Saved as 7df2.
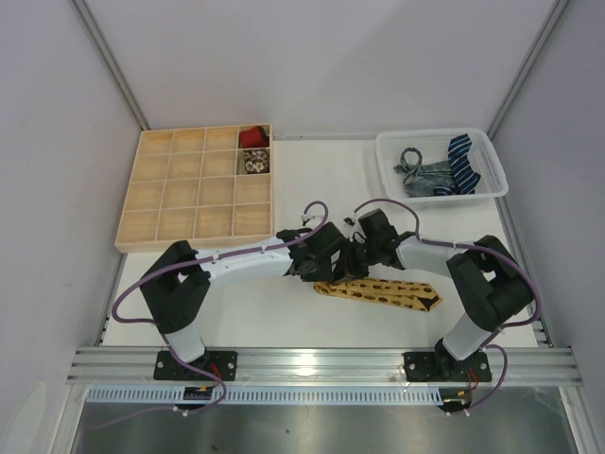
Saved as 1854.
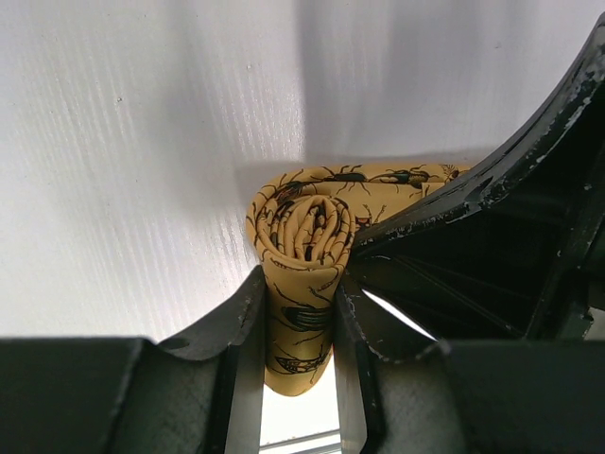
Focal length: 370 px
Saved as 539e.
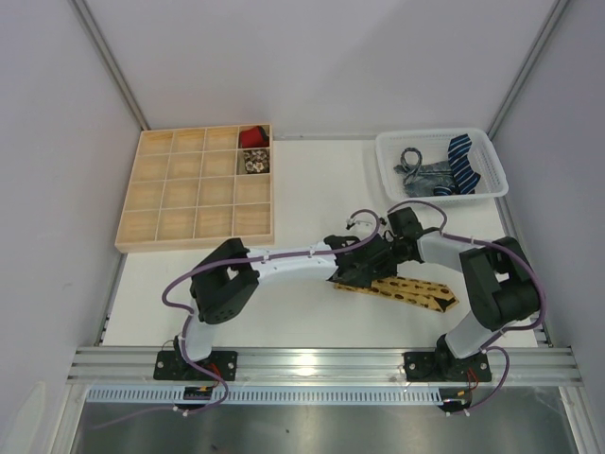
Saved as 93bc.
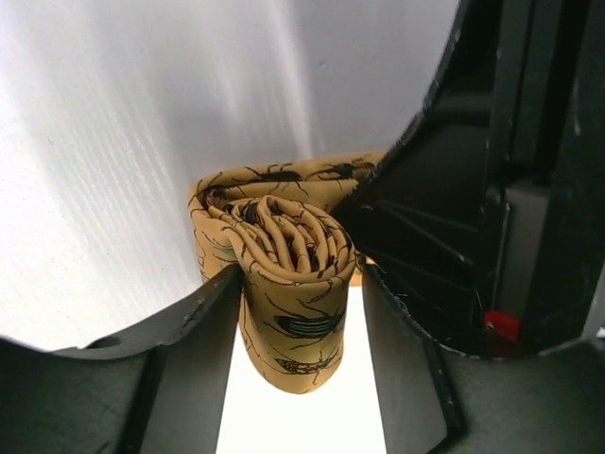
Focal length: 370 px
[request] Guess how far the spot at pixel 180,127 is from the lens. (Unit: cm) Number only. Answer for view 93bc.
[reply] 15
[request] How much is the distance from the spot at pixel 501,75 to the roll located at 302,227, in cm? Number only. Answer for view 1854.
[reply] 12
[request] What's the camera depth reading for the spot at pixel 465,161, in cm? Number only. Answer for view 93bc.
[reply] 9
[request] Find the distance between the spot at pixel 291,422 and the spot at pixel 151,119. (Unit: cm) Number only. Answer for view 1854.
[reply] 21
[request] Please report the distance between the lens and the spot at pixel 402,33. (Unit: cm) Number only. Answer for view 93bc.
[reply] 14
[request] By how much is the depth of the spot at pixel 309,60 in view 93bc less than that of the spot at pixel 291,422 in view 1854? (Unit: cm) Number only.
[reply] 11
